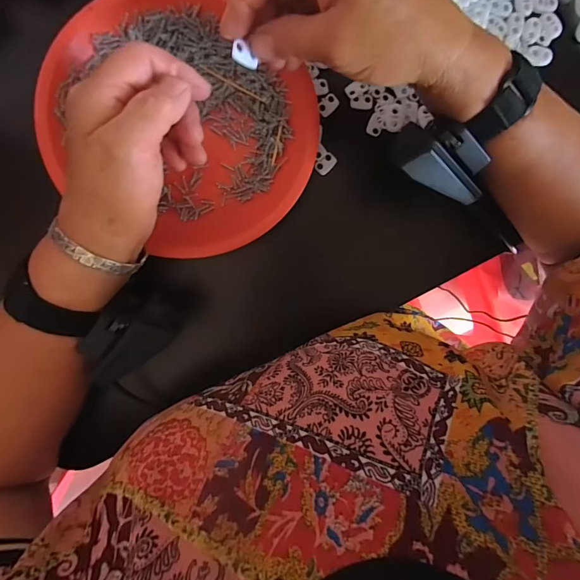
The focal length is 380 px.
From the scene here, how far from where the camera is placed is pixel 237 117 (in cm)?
30.0

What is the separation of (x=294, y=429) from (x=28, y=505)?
0.686 ft

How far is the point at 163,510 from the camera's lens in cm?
21.2

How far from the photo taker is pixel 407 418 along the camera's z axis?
0.205 meters

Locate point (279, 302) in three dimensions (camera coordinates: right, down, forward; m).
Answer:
(-0.009, 0.012, 0.414)

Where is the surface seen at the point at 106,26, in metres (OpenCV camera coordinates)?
(-0.131, -0.192, 0.274)

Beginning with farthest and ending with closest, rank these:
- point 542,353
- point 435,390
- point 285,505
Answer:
point 542,353, point 435,390, point 285,505

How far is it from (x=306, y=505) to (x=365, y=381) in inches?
2.87

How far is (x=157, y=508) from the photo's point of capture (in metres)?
0.212

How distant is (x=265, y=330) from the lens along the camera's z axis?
1.351ft

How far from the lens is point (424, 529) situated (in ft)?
0.561

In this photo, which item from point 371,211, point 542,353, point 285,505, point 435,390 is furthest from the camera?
point 371,211

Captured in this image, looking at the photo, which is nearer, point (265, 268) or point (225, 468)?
point (225, 468)

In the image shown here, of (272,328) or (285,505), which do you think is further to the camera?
(272,328)

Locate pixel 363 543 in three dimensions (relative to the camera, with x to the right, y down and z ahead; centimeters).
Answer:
(3.4, 11.2, 17.7)

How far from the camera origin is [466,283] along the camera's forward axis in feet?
2.141

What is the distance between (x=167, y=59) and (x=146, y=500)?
0.243 meters

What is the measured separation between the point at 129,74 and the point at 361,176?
0.241 meters

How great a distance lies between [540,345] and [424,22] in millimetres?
216

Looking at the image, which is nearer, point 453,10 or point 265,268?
point 453,10

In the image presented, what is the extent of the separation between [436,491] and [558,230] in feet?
0.687

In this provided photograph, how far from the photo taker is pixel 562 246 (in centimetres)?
27.3

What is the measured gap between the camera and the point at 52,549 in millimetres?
243
